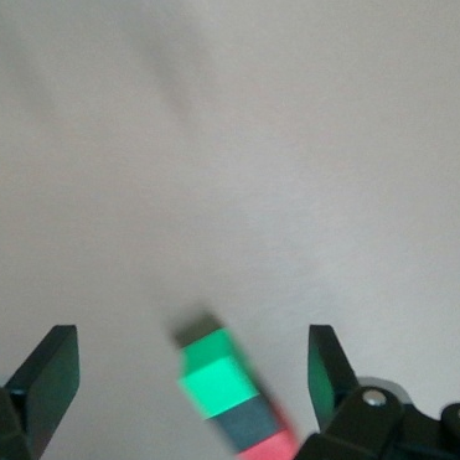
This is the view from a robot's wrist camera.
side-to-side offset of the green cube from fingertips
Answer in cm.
right 0.6 cm
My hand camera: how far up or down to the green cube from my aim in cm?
down 7.8 cm
